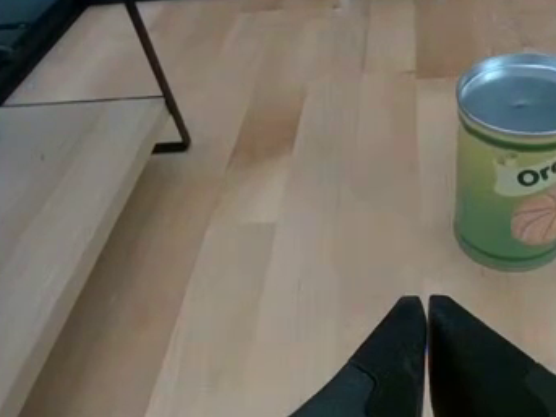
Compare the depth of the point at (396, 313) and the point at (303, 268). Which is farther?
the point at (303, 268)

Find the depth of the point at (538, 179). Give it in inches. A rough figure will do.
9 in

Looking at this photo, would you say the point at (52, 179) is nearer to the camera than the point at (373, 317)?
nope

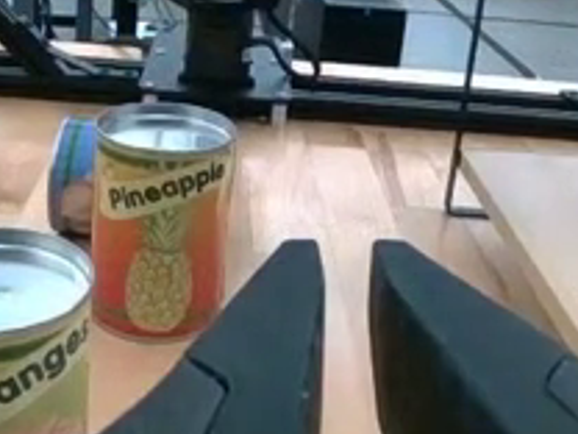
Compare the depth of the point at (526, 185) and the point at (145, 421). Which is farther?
the point at (526, 185)

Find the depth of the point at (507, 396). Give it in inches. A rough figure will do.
3 in

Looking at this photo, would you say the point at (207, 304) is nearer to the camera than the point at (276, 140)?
yep

